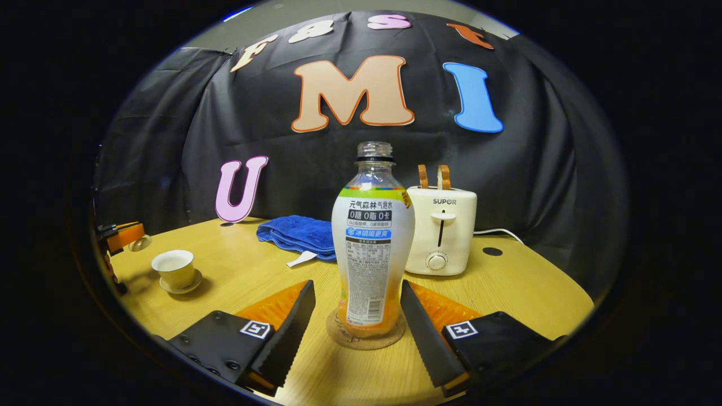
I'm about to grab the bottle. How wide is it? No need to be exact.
0.06 metres
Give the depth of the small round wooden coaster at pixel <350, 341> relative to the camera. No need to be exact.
0.14 metres
